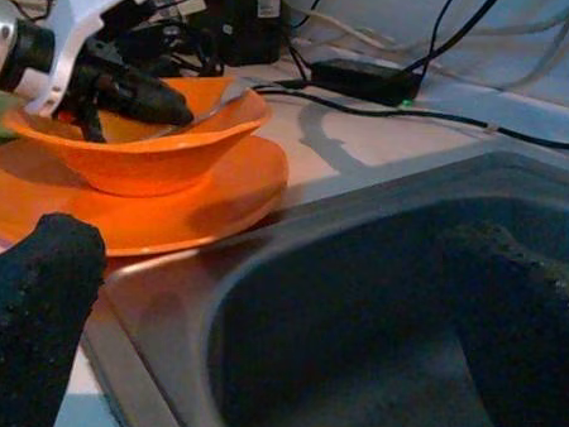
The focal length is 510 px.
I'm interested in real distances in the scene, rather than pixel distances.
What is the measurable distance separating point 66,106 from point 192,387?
19.8 cm

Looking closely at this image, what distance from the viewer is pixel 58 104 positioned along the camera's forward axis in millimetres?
304

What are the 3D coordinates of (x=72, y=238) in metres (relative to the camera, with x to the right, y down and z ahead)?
(-0.037, 0.004, 0.087)

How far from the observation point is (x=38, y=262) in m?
0.073

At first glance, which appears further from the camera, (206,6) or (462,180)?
(206,6)

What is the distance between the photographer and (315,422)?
1.266 ft

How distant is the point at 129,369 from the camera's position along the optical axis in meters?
0.216

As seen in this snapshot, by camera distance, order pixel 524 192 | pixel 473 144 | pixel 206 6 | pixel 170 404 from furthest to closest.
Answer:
pixel 206 6
pixel 473 144
pixel 524 192
pixel 170 404

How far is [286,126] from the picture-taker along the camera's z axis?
50.7 centimetres

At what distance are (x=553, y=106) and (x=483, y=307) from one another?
0.465m

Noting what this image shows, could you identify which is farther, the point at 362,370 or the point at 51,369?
the point at 362,370

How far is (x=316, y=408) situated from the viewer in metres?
0.387

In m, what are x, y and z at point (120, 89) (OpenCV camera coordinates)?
(-0.108, -0.082, 0.324)

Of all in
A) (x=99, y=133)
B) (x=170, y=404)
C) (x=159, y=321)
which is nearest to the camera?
(x=170, y=404)

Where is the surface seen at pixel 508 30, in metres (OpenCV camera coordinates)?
(0.212, -0.174, 0.493)

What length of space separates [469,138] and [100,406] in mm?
419

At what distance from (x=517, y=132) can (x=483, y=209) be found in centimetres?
14.4

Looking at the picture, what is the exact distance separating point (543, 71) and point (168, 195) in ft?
1.209

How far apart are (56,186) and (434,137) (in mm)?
346

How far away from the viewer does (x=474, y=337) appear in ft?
0.299

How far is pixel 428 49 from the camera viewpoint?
1.866 feet

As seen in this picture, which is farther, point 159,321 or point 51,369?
point 159,321

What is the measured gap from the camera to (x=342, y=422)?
0.394 meters
